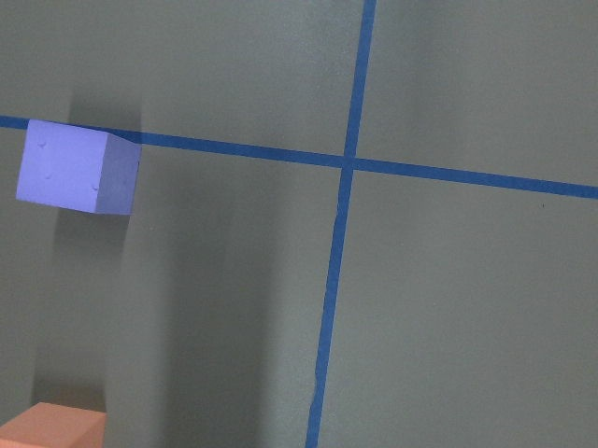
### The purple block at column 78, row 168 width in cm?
About 5.9 cm.

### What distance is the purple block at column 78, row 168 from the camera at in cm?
About 31.5 cm.

